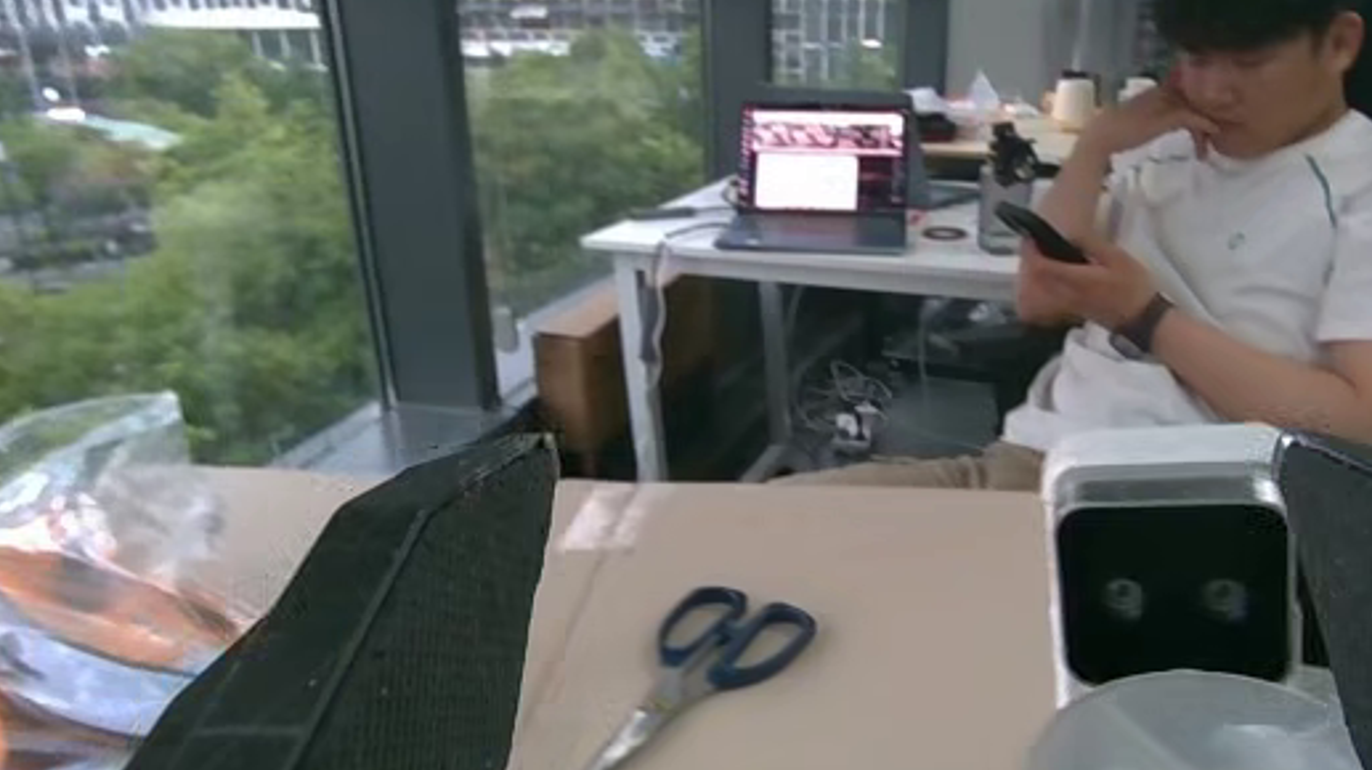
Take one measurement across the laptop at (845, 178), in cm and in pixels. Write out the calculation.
Real span ≈ 27.5 cm
Edges: (741, 174), (908, 181)
Span in the image = √((908 − 741)² + (181 − 174)²) = 167 px
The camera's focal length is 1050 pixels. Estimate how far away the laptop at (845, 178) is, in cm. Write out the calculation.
Distance from the camera = focal length × real span / span in the image = 1050 × 27.5 / 167 = 172.9 cm
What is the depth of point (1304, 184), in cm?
106.2
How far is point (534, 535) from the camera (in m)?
0.10
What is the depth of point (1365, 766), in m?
0.09
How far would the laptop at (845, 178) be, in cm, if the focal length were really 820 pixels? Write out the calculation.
Distance from the camera = focal length × real span / span in the image = 820 × 27.5 / 167 = 135.0 cm
